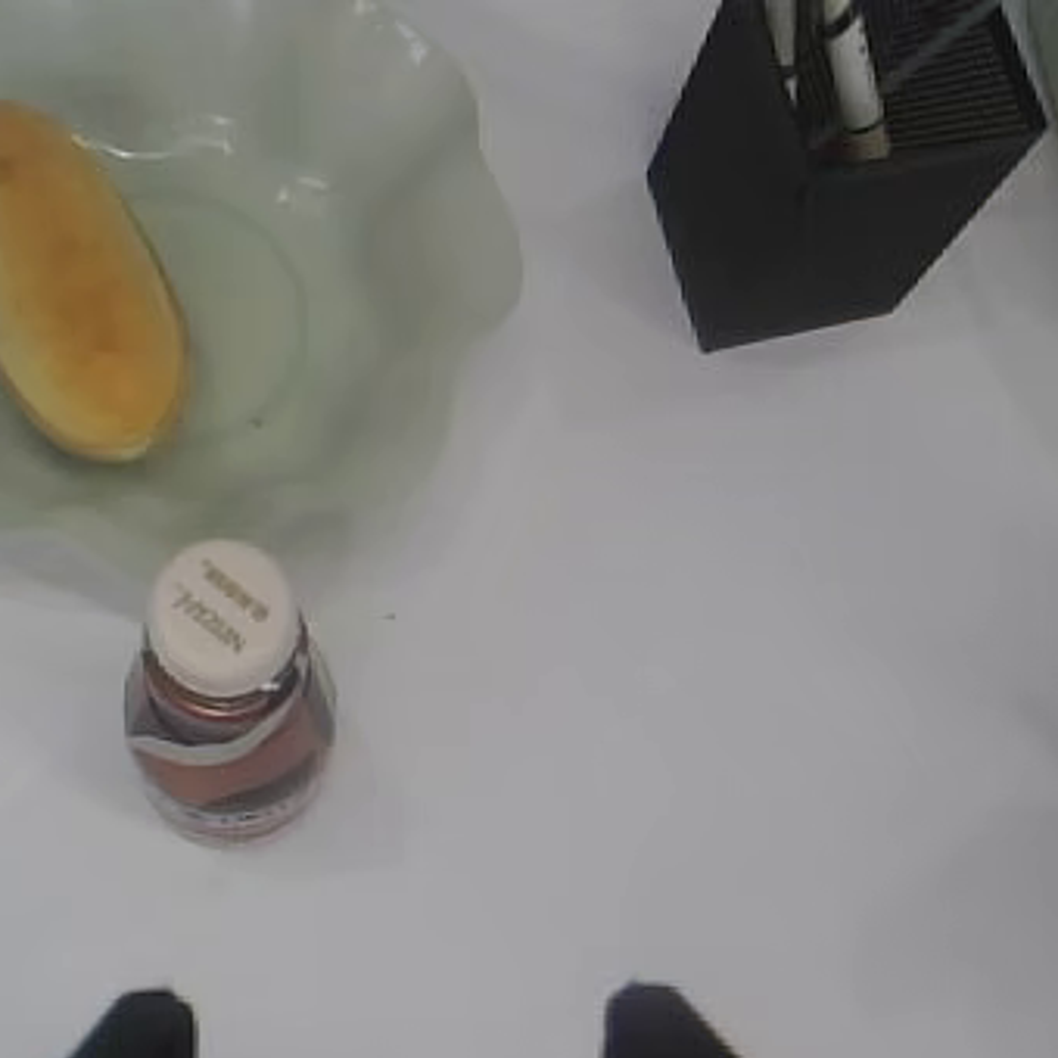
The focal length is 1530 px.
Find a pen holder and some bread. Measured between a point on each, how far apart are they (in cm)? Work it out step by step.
Pen holder: at (788, 234), depth ≈ 45.6 cm
Bread: at (70, 294), depth ≈ 44.3 cm
Gap across the image ≈ 21.2 cm
Depth gap = 45.6 − 44.3 = 1.3 cm
Straight-line distance = √(gap across the image² + depth gap²) = √(21.2² + 1.3²) = 21.2 cm
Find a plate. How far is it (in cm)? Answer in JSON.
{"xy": [290, 141], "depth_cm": 51.8}
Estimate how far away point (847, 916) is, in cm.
48.1
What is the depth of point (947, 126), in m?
0.464
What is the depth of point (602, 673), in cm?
49.5
